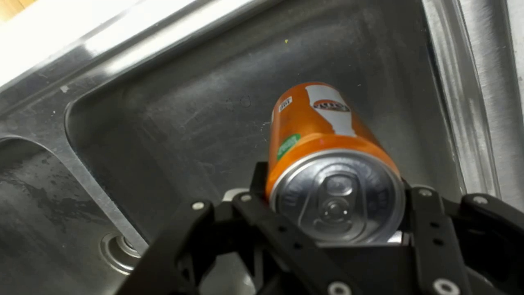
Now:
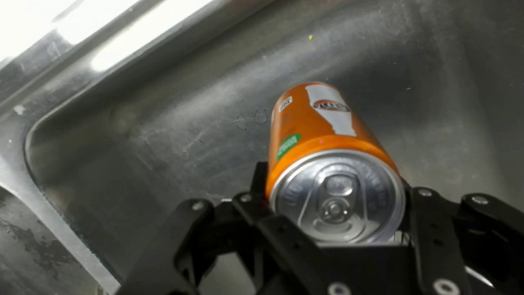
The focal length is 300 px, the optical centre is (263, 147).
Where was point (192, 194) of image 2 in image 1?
[187, 162]
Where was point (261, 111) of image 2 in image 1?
[246, 97]
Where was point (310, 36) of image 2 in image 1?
[286, 40]
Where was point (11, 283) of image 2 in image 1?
[23, 235]
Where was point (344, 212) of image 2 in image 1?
moved
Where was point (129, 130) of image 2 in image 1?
[137, 107]
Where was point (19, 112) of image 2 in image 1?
[64, 91]
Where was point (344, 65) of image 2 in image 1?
[312, 64]
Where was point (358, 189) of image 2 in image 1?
moved
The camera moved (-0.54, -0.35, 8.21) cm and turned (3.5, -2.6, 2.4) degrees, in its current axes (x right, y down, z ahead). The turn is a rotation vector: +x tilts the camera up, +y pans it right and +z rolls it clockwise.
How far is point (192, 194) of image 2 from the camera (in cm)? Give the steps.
In image 1: (187, 162)
Lens distortion: small
With the camera's turn undone = (187, 162) rotated by (-3.5, 2.6, -2.4) degrees = (202, 183)
Disparity in y = 183 - 194 = -11 px
Pixels from centre = 183 - 147 = 36 px
Depth = (focal length * move down - pixels from centre * move ahead) / disparity = (300 * (-0.35) - 36 * 8.21) / (-11) = (-105 - 295.56) / (-11) = -400.56 / (-11) = 36.4 cm
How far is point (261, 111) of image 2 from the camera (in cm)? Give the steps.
In image 1: (246, 97)
Lens distortion: small
With the camera's turn undone = (246, 97) rotated by (-3.5, 2.6, -2.4) degrees = (258, 116)
Disparity in y = 116 - 111 = 5 px, too small to triangulate
Depth by eye ~ 31.0 cm
